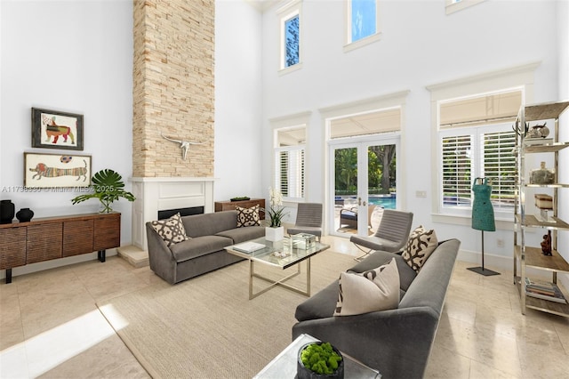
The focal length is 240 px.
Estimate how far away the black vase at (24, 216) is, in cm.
354.1
